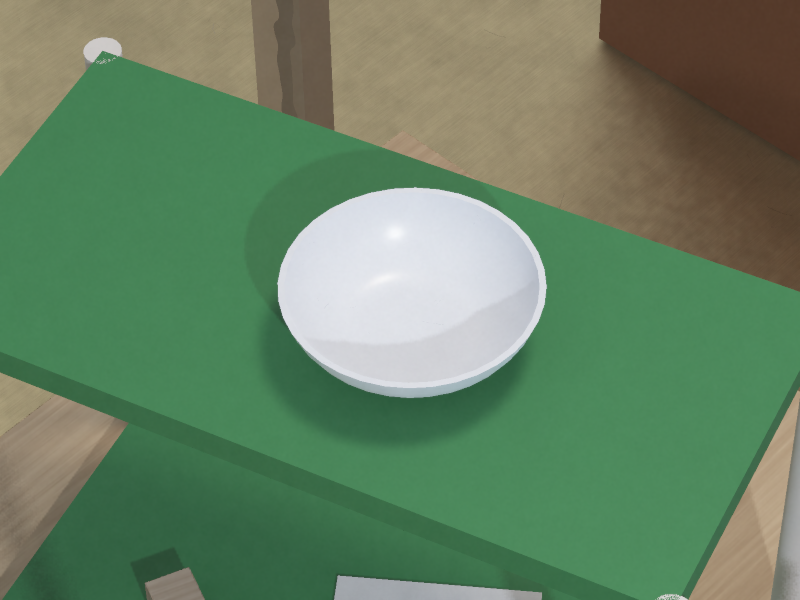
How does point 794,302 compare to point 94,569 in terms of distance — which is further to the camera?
point 94,569

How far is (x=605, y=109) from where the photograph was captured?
9.355ft

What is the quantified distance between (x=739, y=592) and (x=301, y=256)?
0.389 meters

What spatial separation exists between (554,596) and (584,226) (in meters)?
0.271

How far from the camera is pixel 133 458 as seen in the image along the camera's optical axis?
1579 millimetres

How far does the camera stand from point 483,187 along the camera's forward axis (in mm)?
1339

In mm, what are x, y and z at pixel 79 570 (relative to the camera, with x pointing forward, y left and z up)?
(1528, 173, -146)

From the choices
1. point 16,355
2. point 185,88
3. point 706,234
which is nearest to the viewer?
point 16,355

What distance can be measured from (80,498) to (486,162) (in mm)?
1295

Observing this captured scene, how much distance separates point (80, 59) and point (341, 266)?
1665 mm

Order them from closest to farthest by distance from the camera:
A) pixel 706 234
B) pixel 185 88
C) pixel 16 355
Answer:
pixel 16 355 → pixel 185 88 → pixel 706 234

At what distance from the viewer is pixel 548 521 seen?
3.963 feet

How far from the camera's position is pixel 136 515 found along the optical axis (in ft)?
5.092

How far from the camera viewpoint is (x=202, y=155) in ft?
4.447

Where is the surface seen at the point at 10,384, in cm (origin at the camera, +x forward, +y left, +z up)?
(262.2, 36.0, -7.8)

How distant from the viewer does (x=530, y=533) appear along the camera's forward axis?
1204mm

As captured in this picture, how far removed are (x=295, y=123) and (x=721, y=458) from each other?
0.924 ft

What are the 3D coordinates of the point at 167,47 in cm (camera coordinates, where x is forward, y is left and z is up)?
(292.0, 23.9, 26.0)

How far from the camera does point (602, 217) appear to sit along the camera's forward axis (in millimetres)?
2753

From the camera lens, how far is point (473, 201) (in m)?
1.285

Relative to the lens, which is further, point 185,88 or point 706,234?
point 706,234

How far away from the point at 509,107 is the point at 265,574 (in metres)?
1.386
